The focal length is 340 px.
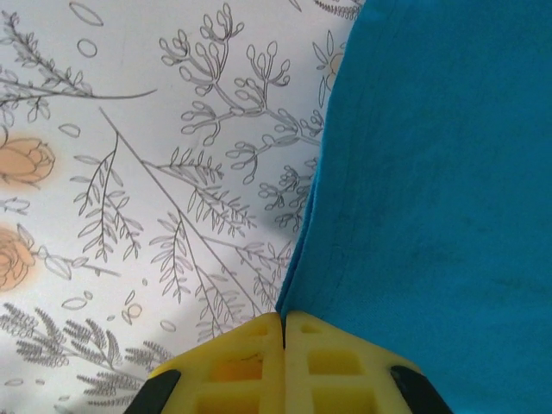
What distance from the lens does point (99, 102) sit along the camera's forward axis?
0.413ft

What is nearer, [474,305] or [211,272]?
[211,272]

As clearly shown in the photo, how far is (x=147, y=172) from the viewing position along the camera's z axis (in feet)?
0.446

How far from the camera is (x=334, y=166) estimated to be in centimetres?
15.5

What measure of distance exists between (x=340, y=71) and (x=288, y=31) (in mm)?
28

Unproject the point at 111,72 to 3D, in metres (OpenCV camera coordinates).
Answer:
(-0.063, -0.051, 0.125)

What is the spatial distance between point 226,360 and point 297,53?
12.4 cm

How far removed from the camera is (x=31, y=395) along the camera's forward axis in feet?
0.461

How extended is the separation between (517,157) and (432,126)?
56 mm

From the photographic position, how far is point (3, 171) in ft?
0.398

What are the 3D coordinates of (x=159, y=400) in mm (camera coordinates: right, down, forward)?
(-20, 32, 55)

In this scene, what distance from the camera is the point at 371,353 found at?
68mm

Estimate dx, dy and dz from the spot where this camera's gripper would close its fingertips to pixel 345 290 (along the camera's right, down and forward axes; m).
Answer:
(0.030, 0.006, 0.069)

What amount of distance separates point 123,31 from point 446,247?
176 mm

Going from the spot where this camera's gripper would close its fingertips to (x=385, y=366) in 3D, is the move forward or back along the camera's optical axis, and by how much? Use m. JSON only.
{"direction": "back", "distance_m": 0.030}

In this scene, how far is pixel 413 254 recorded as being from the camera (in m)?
0.169

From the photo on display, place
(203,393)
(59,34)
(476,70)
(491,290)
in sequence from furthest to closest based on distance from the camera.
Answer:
(491,290)
(476,70)
(59,34)
(203,393)

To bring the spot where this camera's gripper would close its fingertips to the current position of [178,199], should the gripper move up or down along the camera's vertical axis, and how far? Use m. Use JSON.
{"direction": "up", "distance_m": 0.038}

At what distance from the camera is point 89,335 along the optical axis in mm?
142

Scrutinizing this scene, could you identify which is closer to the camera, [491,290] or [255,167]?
[255,167]

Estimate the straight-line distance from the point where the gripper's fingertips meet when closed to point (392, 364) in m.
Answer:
0.036

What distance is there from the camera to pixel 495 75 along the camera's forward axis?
16.7 centimetres

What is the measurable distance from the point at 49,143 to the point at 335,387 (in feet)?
0.420

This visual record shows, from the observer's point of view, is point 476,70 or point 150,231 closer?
point 150,231

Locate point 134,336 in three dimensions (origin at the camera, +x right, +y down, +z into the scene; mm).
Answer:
(-64, 57, 148)

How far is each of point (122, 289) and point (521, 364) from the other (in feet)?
0.751

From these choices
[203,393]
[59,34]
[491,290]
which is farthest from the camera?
[491,290]
